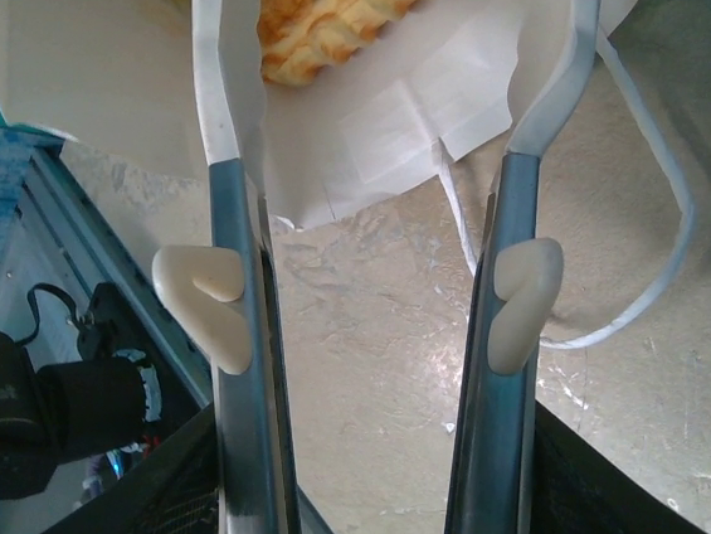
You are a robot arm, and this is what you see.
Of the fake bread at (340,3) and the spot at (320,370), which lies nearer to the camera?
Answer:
Looks like the fake bread at (340,3).
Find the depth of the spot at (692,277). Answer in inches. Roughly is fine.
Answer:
6 in.
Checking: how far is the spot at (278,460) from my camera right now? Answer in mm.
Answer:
The depth is 71 mm.
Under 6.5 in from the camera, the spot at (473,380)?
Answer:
Yes.
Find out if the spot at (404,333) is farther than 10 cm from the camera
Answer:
Yes.
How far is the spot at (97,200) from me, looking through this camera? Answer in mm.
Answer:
About 422 mm from the camera.
